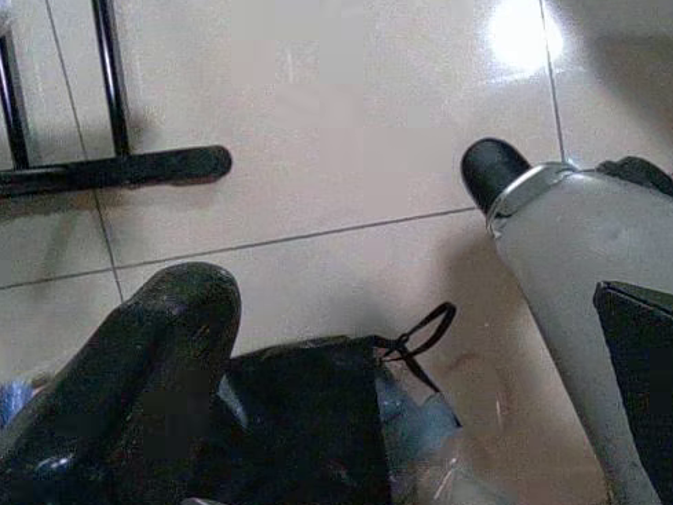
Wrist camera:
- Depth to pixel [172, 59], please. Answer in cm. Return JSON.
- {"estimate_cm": 66.7}
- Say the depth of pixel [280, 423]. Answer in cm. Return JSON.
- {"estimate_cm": 54.1}
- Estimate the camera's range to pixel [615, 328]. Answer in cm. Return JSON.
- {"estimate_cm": 9.7}
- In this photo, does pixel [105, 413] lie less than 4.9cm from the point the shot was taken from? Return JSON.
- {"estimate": false}
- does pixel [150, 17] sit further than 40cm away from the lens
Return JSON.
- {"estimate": true}
